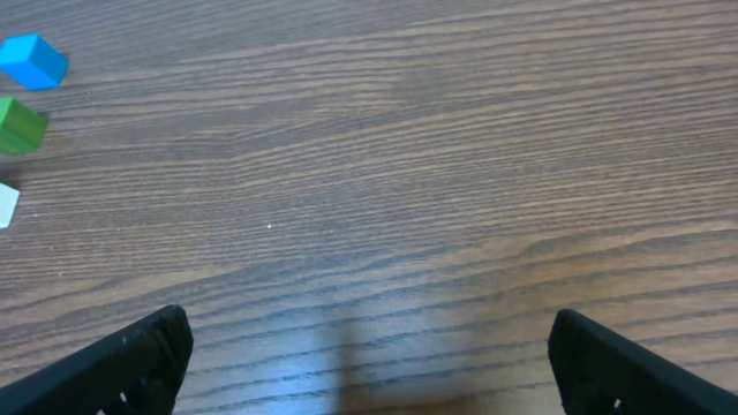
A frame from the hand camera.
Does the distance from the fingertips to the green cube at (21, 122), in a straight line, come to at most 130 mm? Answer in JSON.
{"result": false}
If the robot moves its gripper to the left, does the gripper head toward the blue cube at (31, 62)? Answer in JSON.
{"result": true}
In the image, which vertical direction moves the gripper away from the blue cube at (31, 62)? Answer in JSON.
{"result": "down"}
